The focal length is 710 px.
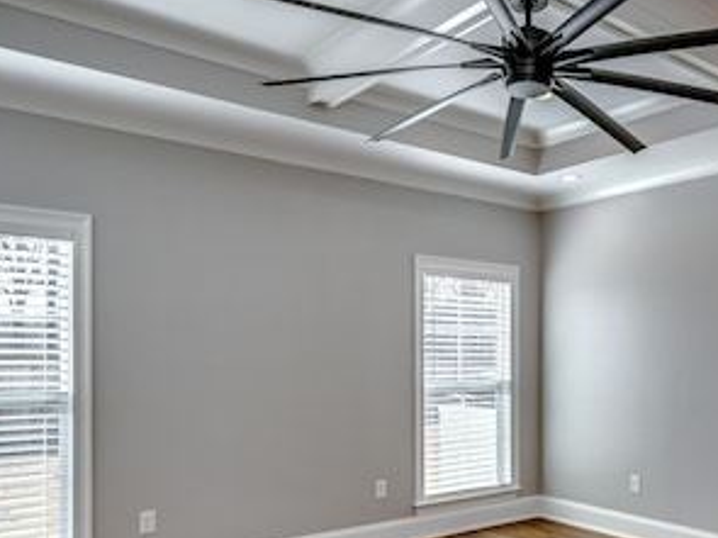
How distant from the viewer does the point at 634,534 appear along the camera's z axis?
4811 millimetres

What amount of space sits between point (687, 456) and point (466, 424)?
1734 millimetres

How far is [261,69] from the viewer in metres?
4.17

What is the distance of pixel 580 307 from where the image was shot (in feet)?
18.2

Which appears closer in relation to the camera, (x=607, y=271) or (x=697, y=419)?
(x=697, y=419)

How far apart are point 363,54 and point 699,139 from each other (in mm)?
2007

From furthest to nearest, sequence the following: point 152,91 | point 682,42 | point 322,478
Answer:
point 322,478 > point 152,91 > point 682,42

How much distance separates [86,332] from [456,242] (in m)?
2.63

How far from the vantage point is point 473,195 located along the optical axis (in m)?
5.63

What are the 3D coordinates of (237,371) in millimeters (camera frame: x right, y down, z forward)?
(-721, 658, 4657)

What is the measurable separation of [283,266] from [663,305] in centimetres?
265

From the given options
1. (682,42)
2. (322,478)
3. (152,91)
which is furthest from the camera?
(322,478)

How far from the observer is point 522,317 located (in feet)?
19.2

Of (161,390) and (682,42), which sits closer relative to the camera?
(682,42)

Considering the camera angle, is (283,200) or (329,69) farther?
(283,200)

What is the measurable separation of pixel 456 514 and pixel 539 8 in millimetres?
3872

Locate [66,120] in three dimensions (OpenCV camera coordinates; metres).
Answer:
(-1.48, -0.75, 4.36)

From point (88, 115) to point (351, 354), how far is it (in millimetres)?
2052

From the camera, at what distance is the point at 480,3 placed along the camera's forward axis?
310 centimetres

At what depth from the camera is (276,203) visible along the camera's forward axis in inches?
193

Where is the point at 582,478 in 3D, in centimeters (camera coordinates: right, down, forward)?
(179, 168, 535)

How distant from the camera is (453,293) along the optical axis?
555 centimetres

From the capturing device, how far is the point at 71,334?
4248 millimetres
